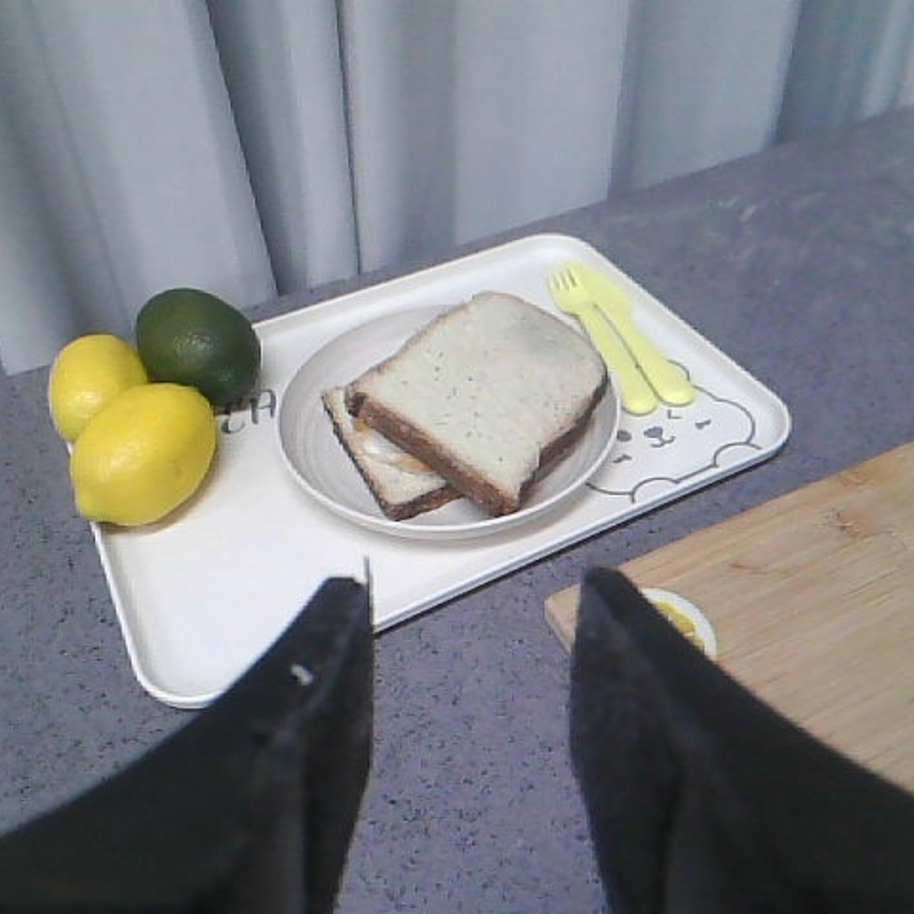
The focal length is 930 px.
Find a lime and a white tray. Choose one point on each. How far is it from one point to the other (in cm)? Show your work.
Lime: pixel (198, 341), depth ≈ 53.9 cm
White tray: pixel (210, 581), depth ≈ 47.8 cm
Difference across the image ≈ 12.9 cm
Depth difference = 53.9 - 47.8 = 6.1 cm
Distance = √(difference across the image² + depth difference²) = √(12.9² + 6.1²) = 14.3 cm
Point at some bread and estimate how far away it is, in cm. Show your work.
Pixel: (494, 389)
Opposite edges: (413, 337), (570, 448)
Size in pixels = √((570 - 413)² + (448 - 337)²) = 192 px
Real size ≈ 10.7 cm
Depth = focal length · real size / size in pixels = 930 · 10.7 / 192 = 51.8 cm
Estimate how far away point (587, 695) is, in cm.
10.9
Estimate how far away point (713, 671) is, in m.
0.089
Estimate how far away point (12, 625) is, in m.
0.465
